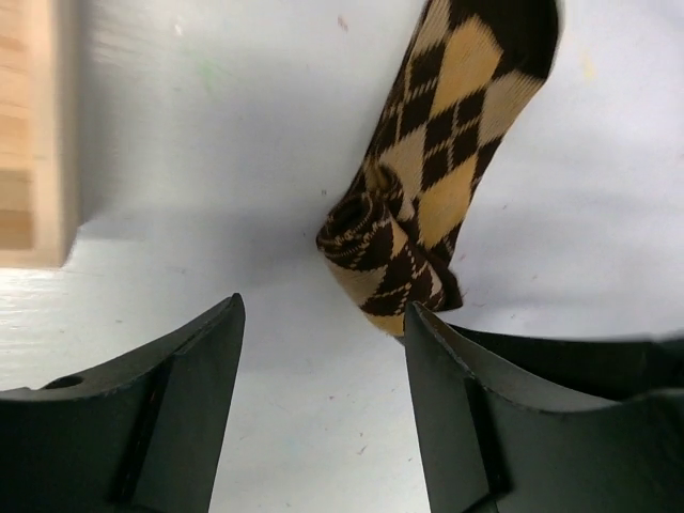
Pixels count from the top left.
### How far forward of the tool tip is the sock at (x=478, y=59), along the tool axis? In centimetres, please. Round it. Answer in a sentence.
Moving straight along its axis, the tool tip reaches the level of the sock at (x=478, y=59) after 13 cm.

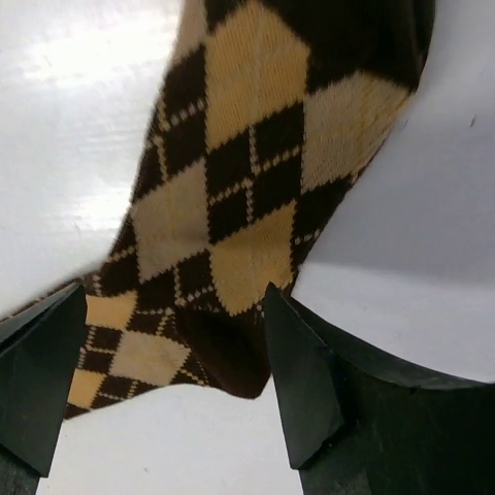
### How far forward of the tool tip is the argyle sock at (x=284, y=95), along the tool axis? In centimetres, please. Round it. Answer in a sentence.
Moving straight along its axis, the tool tip reaches the level of the argyle sock at (x=284, y=95) after 4 cm.

